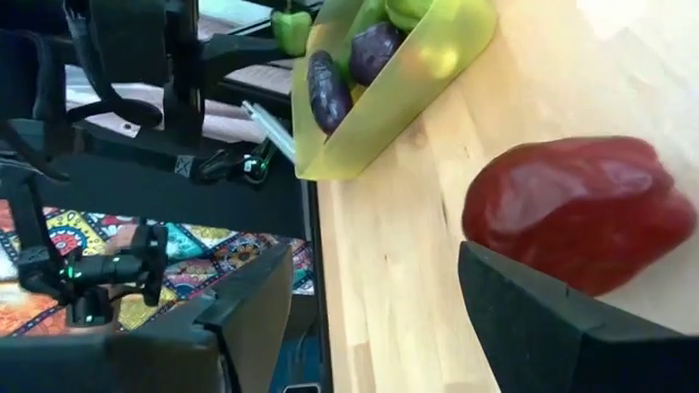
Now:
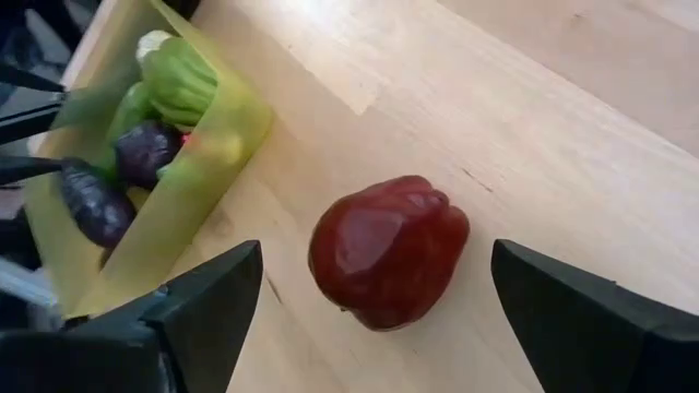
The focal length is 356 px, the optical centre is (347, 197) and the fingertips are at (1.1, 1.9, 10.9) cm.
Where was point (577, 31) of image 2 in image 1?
out of view
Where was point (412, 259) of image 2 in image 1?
[574, 238]
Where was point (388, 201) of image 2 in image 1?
[576, 163]
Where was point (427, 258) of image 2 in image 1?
[600, 244]
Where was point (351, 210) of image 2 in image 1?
[528, 161]
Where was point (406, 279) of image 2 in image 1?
[557, 257]
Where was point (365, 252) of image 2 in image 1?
[519, 212]
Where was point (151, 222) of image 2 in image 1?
[357, 121]
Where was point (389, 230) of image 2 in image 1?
[557, 198]
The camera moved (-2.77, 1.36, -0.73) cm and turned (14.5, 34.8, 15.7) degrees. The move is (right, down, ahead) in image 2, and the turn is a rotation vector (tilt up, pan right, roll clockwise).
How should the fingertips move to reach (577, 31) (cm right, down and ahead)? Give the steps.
In image 1: out of view, so can't triangulate
Depth by eye ≈ 19.5 cm
Right of the camera ≈ 12.8 cm
Down from the camera ≈ -9.3 cm
From the fingertips = (right, down, depth) − fingertips = (12.8, -9.3, 19.5) − (1.1, 1.9, 10.9) = (11.7, -11.2, 8.6) cm
Between the fingers? no
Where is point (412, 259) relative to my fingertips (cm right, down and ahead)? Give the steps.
In image 1: (574, 238)
Lens distortion: small
Without the rotation = (574, 238) rotated by (-14.5, -34.8, -15.7) degrees = (352, 292)
Disparity in x = 352 − 412 = -60 px
Pixels from centre = 352 − 347 = 5 px
Depth = (focal length × move right − pixels from centre × move ahead) ÷ disparity = (356 × (-2.77) − 5 × (-0.73)) ÷ (-60) = (-986.12 − (-3.65)) ÷ (-60) = -982.47 ÷ (-60) = 16.4 cm
Right of the camera = (x − centre x) × depth ÷ focal length = (412 − 347) × 16.4 ÷ 356 = 3.0 cm
Down from the camera = (y − centre y) × depth ÷ focal length = (259 − 197) × 16.4 ÷ 356 = 2.9 cm
From the fingertips = (right, down, depth) − fingertips = (3.0, 2.9, 16.4) − (1.1, 1.9, 10.9) = (1.9, 1.0, 5.5) cm
Between the fingers? no
